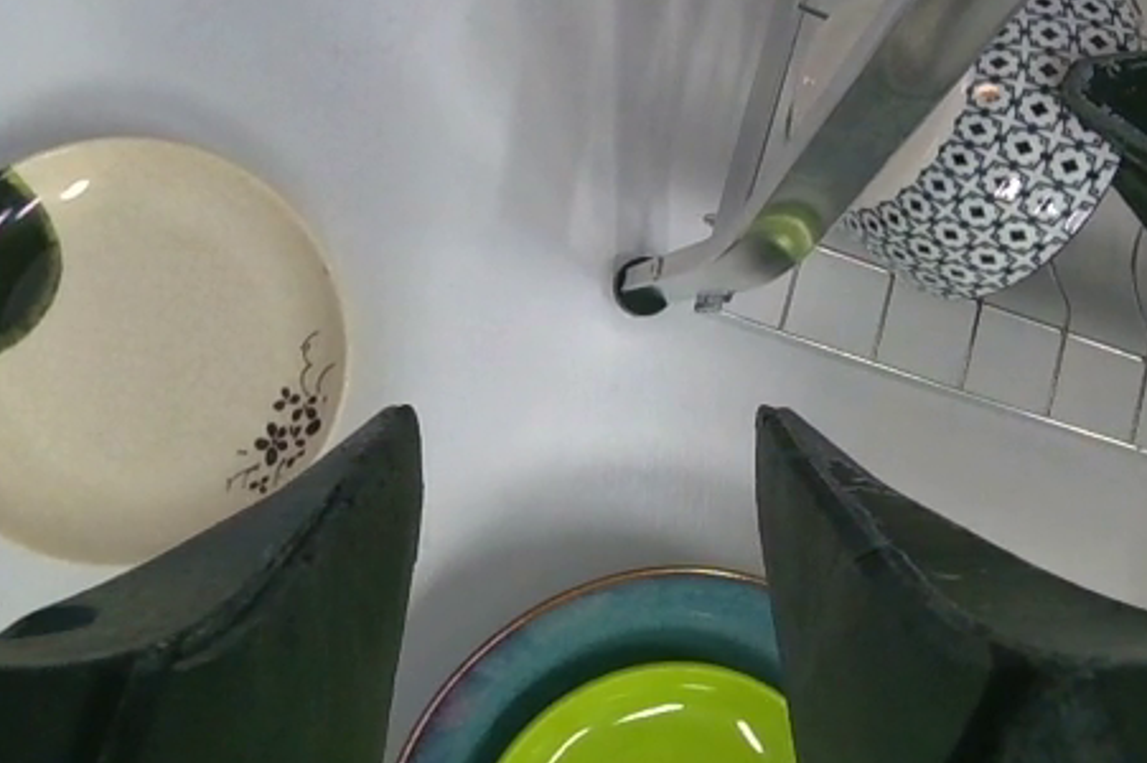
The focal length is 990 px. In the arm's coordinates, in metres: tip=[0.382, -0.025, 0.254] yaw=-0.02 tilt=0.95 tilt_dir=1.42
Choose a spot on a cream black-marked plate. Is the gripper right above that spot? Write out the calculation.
Cream black-marked plate: pixel (120, 319)
Going straight down, the gripper lands at: (482, 391)
Offset right in the image ≈ -0.133 m
Offset up in the image ≈ 0.027 m
Image right, in the arm's axes = (cos(yaw), sin(yaw)) = (cos(-0.02), sin(-0.02)) = (1.000, -0.020)
Image up, in the arm's axes = (-sin(yaw), cos(yaw)) = (0.020, 1.000)
Move = offset right · image right + offset up · image up = -0.133 · (1.000, -0.020) + 0.027 · (0.020, 1.000) = (-0.132, 0.030) m
New position = tip + move = (0.382, -0.025) + (-0.132, 0.030) = (0.250, 0.005) m
Length of the move = √((-0.132)² + 0.030²) = 0.135 m
Lined up (within 0.02 m)? 0.135 ≥ 0.02, so no
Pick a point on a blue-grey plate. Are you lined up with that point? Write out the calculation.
Blue-grey plate: pixel (647, 616)
Going straight down, the gripper lands at: (482, 391)
Offset right in the image ≈ 0.061 m
Offset up in the image ≈ -0.086 m
Image right, in the arm's axes = (cos(yaw), sin(yaw)) = (cos(-0.02), sin(-0.02)) = (1.000, -0.020)
Image up, in the arm's axes = (-sin(yaw), cos(yaw)) = (0.020, 1.000)
Move = offset right · image right + offset up · image up = 0.061 · (1.000, -0.020) + (-0.086) · (0.020, 1.000) = (0.059, -0.087) m
New position = tip + move = (0.382, -0.025) + (0.059, -0.087) = (0.441, -0.112) m
Length of the move = √(0.059² + (-0.087)²) = 0.105 m
Lined up (within 0.02 m)? 0.105 ≥ 0.02, so no
